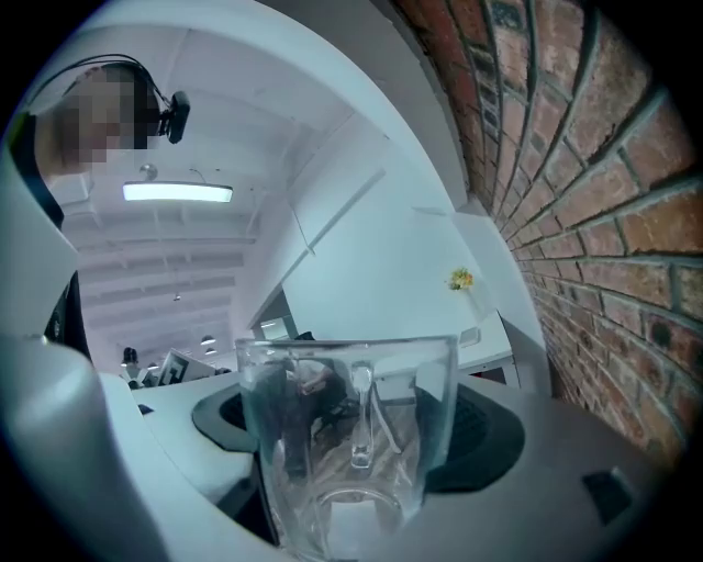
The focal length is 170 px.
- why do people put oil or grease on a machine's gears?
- it cuts down friction and wear so the gears run smoothly and last longer.
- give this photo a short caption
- clear pitcher beside a brick surface
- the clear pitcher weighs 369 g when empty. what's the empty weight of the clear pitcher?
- 369 g
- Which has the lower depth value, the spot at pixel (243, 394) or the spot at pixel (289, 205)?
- Depth-wise, of the spot at pixel (243, 394) and the spot at pixel (289, 205), the nearer is the spot at pixel (243, 394).
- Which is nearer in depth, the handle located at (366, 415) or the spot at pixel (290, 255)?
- Looking at the handle located at (366, 415) and the spot at pixel (290, 255), what sits nearer the lens is the handle located at (366, 415).
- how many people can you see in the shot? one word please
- one
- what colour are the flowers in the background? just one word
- yellow
